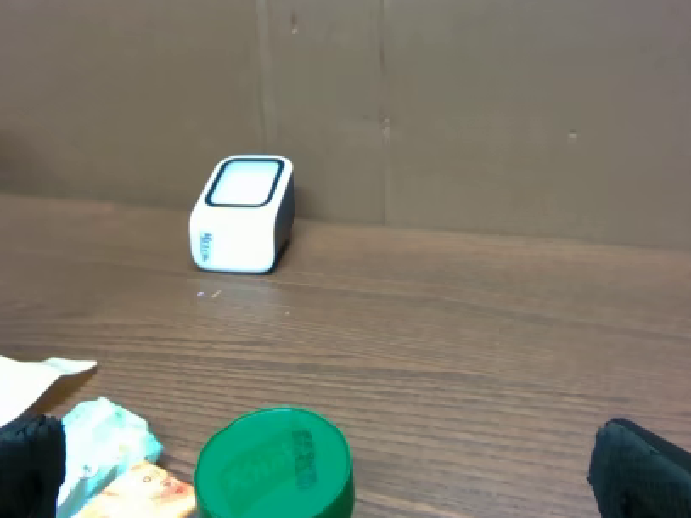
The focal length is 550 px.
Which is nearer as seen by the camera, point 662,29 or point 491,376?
point 491,376

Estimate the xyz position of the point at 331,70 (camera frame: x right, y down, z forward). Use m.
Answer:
(-0.015, -0.209, 0.603)

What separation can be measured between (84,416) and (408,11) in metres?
0.467

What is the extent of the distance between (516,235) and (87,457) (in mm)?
478

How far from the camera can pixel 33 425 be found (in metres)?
0.086

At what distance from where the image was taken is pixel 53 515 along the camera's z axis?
93 mm

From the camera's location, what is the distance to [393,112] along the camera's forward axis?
602 mm

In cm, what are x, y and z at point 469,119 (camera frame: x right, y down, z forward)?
(13.0, -14.7, 57.8)

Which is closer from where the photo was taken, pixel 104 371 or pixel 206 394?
pixel 206 394

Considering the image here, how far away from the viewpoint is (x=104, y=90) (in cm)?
71.7

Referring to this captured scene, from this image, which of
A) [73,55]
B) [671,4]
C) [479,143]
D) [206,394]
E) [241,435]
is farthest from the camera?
[73,55]

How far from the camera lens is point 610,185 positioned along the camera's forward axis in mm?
563

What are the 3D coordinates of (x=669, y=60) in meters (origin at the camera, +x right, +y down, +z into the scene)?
(0.294, -0.181, 0.499)

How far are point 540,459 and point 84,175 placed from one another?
72.2 cm

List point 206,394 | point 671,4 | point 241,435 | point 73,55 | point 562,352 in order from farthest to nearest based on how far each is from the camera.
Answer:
point 73,55, point 671,4, point 562,352, point 206,394, point 241,435

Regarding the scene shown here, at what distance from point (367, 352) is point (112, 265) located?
1.036 ft

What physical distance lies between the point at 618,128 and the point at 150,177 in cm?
57.8

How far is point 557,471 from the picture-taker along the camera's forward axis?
0.324 meters

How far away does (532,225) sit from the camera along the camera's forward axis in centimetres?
60.6

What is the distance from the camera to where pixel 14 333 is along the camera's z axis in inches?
18.74

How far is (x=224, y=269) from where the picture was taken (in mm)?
558

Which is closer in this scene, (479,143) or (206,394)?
(206,394)

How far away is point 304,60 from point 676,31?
14.23 inches
